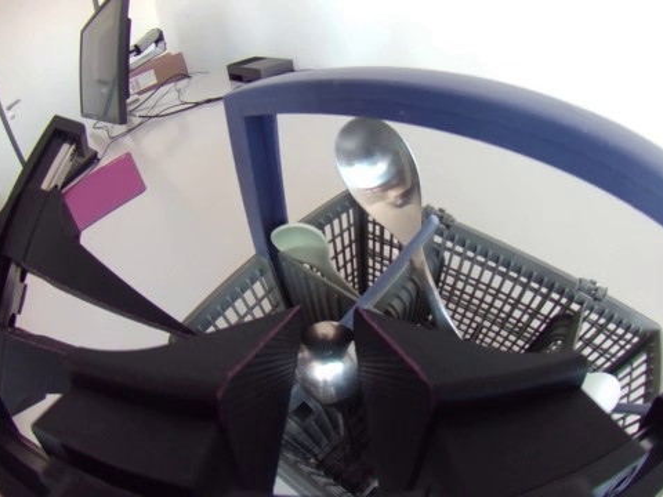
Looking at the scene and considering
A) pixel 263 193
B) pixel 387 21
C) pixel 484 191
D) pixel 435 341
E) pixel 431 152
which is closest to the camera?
pixel 435 341

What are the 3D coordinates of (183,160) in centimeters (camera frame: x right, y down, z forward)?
(-27.3, -15.9, 51.6)

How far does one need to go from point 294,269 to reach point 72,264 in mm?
104

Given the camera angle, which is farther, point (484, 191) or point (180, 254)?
point (484, 191)

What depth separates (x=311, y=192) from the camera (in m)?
0.402

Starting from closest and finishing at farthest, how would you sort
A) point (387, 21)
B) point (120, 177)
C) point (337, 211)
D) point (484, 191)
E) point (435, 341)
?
point (435, 341) < point (337, 211) < point (484, 191) < point (120, 177) < point (387, 21)

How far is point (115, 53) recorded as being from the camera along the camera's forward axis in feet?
1.649

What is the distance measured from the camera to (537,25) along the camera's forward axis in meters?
0.332

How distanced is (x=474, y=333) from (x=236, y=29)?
4.304 feet

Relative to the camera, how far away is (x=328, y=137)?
0.511 meters

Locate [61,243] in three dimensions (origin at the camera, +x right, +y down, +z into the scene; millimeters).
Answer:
(-95, 0, 80)

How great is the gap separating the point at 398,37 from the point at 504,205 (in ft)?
1.500

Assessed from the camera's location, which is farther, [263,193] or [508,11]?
[508,11]

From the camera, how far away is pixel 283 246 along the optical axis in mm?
155

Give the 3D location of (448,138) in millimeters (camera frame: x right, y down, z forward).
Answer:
(198, -184, 482)

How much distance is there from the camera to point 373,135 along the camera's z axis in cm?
15.4

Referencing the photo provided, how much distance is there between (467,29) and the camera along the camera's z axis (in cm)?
43.7

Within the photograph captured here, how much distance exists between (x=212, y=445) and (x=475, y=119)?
0.068 meters

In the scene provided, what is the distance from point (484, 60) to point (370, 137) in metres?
0.491

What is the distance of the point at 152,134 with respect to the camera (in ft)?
2.148

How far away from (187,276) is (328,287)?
232 mm

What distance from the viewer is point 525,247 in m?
0.300

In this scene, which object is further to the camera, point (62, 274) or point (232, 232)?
point (232, 232)
